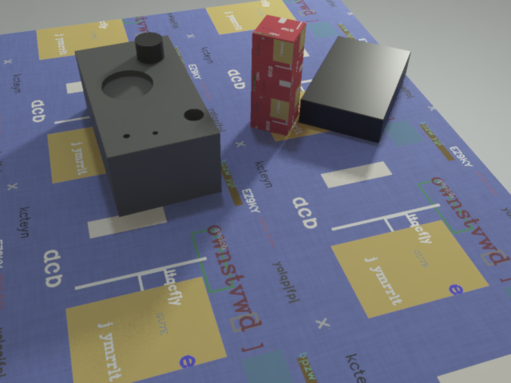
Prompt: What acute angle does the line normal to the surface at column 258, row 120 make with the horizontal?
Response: 0°

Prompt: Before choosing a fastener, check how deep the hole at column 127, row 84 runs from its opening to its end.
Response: 0.3 inches

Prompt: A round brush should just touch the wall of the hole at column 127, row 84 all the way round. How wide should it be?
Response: 2.1 inches

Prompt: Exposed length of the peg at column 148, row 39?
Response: 0.8 inches

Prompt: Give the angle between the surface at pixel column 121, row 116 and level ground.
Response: 0°

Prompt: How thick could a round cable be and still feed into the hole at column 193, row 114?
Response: 0.8 inches

